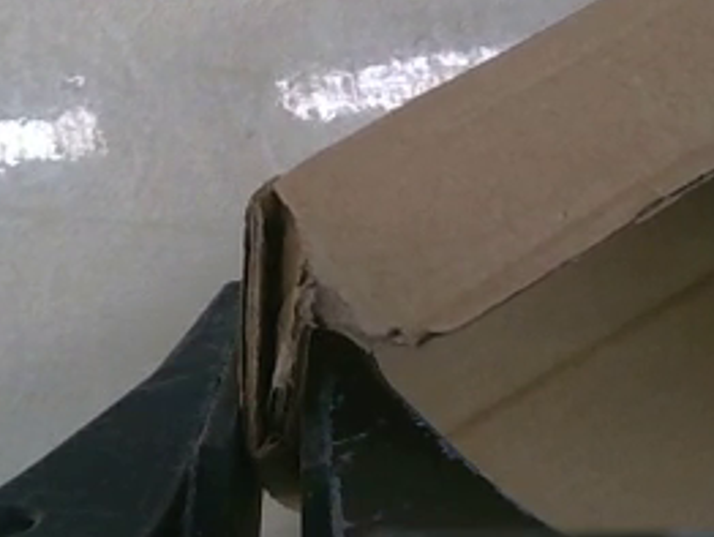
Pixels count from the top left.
please estimate depth for the spot at (x=560, y=252)
=> 102 mm
When you look at this photo, can you tell me which of the two, the spot at (x=94, y=260) or the spot at (x=363, y=385), is positioned farther away from the camera that took it?
=> The spot at (x=94, y=260)
How far is the spot at (x=404, y=246) from me, looking through this camera?
=> 103 mm
Can you tell me which is farther away, the spot at (x=132, y=377) or the spot at (x=415, y=257)?
=> The spot at (x=132, y=377)
